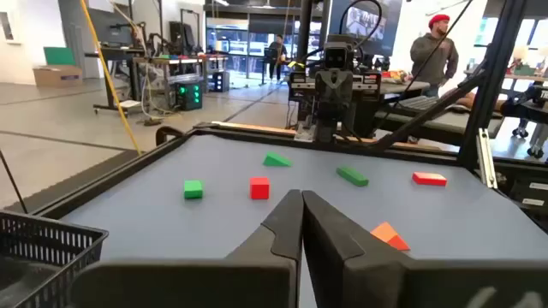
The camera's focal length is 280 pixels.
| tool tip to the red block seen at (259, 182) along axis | 33.9 cm. |
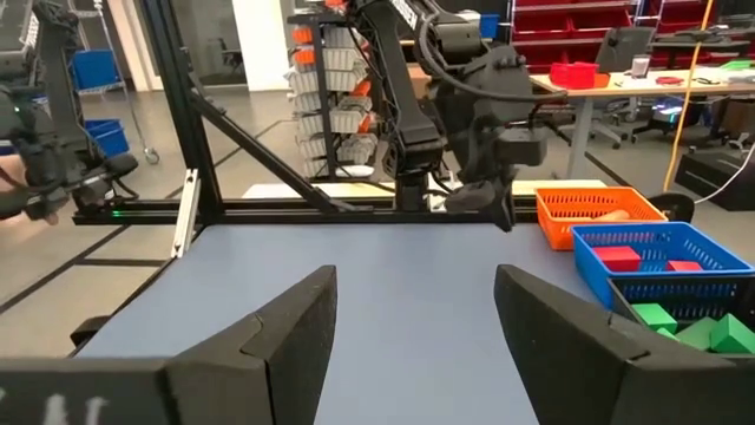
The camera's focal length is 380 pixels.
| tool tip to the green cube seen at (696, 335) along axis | 21.5 cm. |
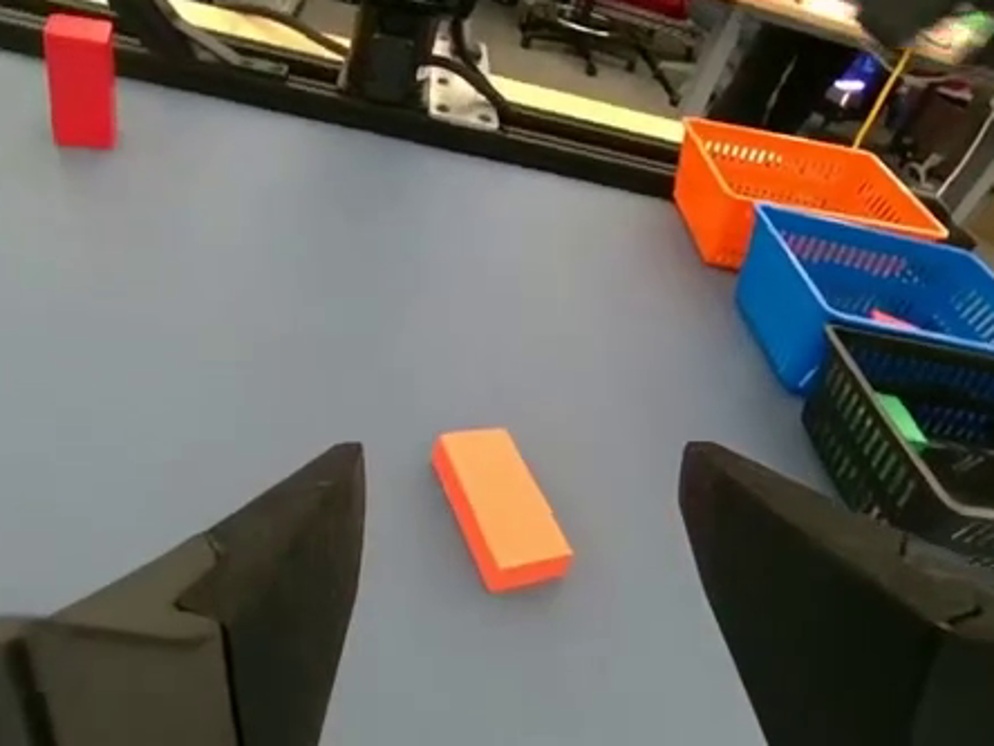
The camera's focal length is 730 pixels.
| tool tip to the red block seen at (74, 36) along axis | 29.4 cm. |
